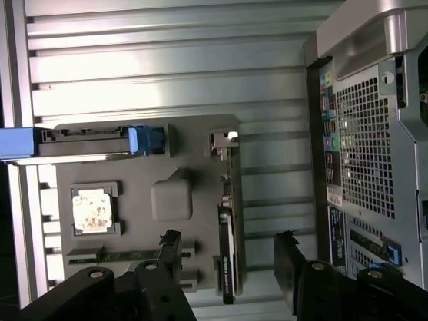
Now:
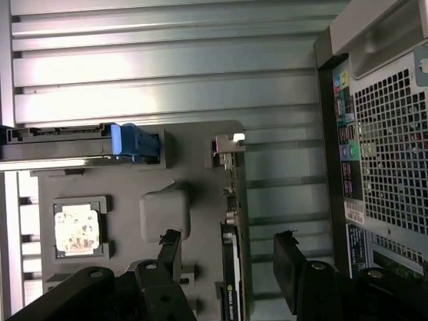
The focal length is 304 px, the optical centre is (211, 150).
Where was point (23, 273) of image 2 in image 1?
[45, 248]
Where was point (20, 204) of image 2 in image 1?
[40, 189]
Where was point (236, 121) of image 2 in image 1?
[232, 115]
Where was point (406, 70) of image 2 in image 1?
[375, 78]
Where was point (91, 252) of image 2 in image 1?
[105, 230]
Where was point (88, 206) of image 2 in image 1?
[102, 190]
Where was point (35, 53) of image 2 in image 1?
[49, 52]
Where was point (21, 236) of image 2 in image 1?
[42, 216]
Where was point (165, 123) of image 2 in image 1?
[169, 116]
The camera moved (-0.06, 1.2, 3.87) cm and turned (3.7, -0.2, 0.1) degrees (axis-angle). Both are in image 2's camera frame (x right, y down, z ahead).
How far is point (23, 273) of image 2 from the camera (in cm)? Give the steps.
In image 1: (45, 248)
Lens distortion: small
With the camera's turn undone = (45, 248) rotated by (-3.7, 0.2, -0.1) degrees = (43, 270)
Parallax in x = 43 - 23 = 20 px
Pixels from centre = 43 - 211 = -168 px
Depth = (focal length * move right - pixels from centre * move ahead) / parallax = (304 * (-0.06) - (-168) * 3.87) / 20 = (-18.24 - (-650.16)) / 20 = 631.92 / 20 = 31.6 cm
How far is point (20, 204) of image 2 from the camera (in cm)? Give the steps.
In image 1: (40, 189)
Lens distortion: small
With the camera's turn undone = (40, 189) rotated by (-3.7, 0.2, -0.1) degrees = (40, 209)
Parallax in x = 40 - 20 = 20 px
Pixels from centre = 40 - 211 = -171 px
Depth = (focal length * move right - pixels from centre * move ahead) / parallax = (304 * (-0.06) - (-171) * 3.87) / 20 = (-18.24 - (-661.77)) / 20 = 643.53 / 20 = 32.2 cm
